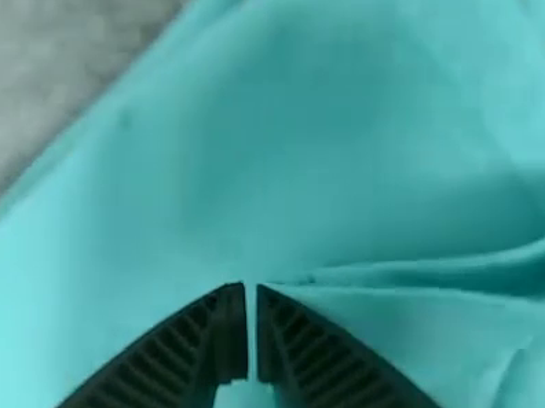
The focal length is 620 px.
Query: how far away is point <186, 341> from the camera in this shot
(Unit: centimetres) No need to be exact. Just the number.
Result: 11
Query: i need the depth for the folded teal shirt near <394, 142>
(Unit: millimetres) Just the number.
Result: 132
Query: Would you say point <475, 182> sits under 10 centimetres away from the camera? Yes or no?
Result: No
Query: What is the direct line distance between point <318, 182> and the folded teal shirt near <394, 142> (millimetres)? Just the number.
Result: 18
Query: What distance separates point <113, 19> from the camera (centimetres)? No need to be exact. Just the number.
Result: 15
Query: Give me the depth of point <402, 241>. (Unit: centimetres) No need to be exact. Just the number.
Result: 14
